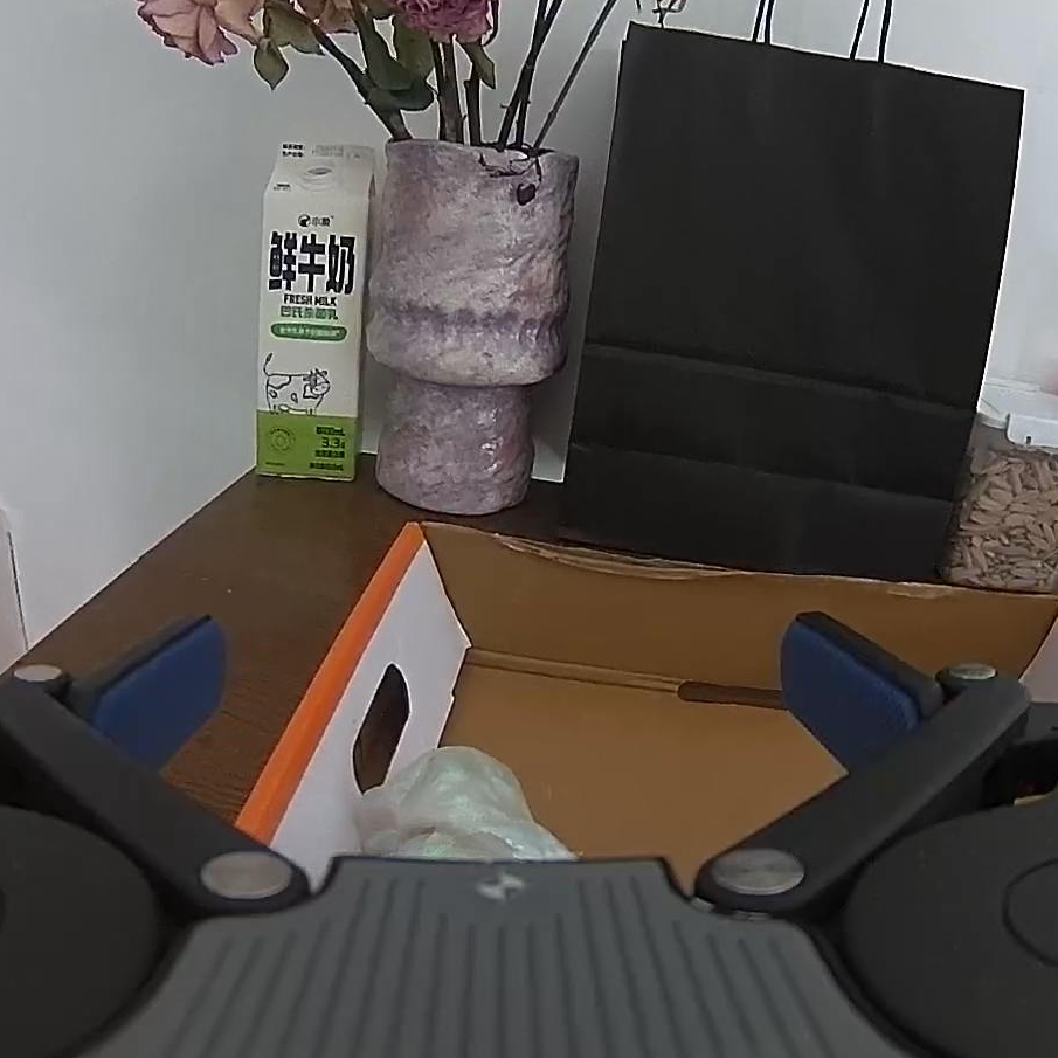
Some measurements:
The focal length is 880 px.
Let's figure out how wide the milk carton at (320, 189) is.
(A) 243 millimeters (B) 132 millimeters (C) 72 millimeters
(C)
Looking at this photo, what's the depth of the pale plastic bag at (456, 801)?
(A) 119 millimeters (B) 171 millimeters (C) 83 millimeters (D) 245 millimeters
(D)
Find the depth of the cardboard box at (626, 685).
(A) 409 millimeters (B) 686 millimeters
(A)
The milk carton at (320, 189) — real length?
(A) 371 millimeters (B) 585 millimeters (C) 236 millimeters
(C)
